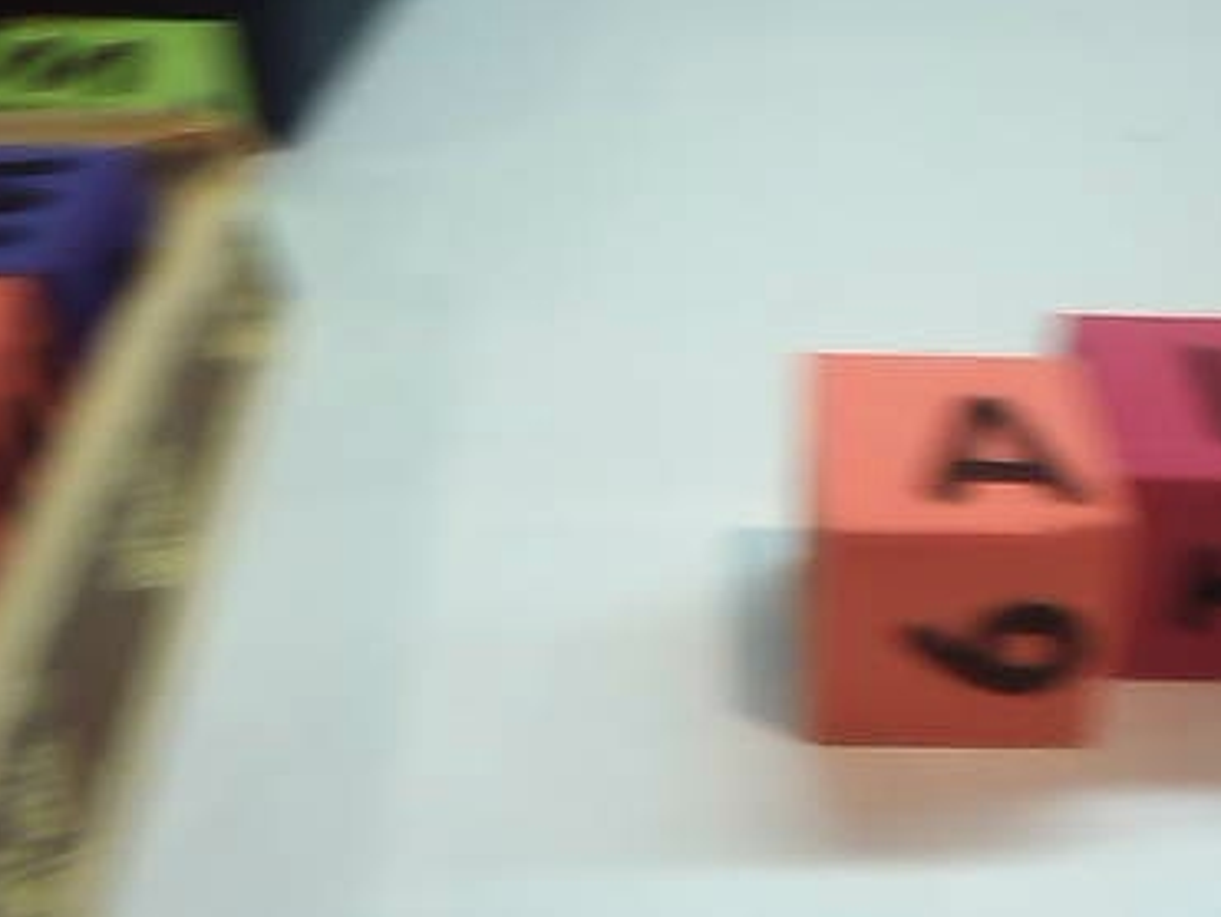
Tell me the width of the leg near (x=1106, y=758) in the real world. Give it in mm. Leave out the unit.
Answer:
not in view
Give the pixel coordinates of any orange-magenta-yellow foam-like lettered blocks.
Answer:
(x=965, y=549)
